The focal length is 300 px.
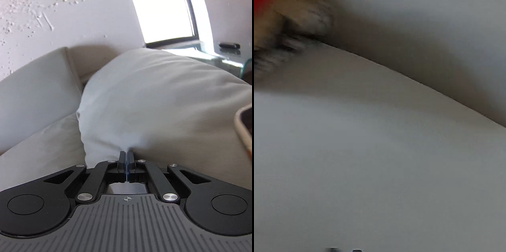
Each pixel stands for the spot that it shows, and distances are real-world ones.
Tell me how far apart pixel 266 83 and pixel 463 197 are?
0.796 feet

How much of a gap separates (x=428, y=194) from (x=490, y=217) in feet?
0.200

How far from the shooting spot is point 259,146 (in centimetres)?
23.3

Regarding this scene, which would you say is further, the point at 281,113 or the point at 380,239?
the point at 281,113

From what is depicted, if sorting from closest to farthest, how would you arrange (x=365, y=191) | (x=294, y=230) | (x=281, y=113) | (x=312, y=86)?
(x=294, y=230) → (x=365, y=191) → (x=281, y=113) → (x=312, y=86)

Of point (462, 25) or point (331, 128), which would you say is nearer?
point (331, 128)

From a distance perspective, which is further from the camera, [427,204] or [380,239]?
[427,204]

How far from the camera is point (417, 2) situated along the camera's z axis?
0.468 metres

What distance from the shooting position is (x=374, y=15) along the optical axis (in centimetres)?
49.2

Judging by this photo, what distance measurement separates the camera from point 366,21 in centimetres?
49.7

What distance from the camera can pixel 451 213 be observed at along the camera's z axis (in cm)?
23.3

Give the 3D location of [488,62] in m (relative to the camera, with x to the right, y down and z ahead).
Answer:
(0.168, -0.104, 0.441)

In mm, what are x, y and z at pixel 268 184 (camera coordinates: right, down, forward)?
(-80, 40, 202)

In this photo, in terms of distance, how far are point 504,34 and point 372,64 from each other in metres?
0.214

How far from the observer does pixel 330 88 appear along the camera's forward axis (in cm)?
35.0

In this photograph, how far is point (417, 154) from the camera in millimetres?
288

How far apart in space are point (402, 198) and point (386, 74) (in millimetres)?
243

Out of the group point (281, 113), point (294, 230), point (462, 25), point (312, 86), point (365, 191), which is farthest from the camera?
point (462, 25)

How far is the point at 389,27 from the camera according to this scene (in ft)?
1.595

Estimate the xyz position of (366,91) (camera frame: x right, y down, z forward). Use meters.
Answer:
(-0.016, -0.043, 0.368)

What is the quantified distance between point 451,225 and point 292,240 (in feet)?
0.403

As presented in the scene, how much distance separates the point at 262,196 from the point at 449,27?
388mm

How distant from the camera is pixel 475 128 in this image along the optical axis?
1.227 feet
